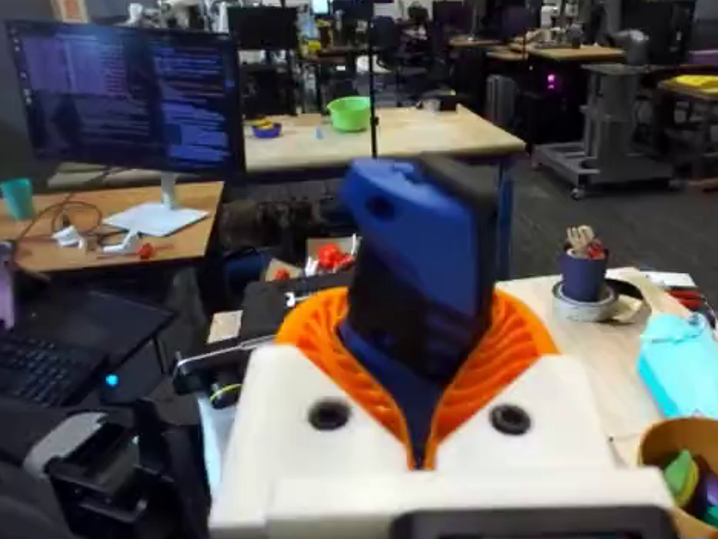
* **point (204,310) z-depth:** 2.03 m
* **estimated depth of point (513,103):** 4.53 m
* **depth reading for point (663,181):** 3.77 m
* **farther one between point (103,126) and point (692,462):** Point (103,126)
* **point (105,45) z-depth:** 1.45 m
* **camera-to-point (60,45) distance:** 1.48 m
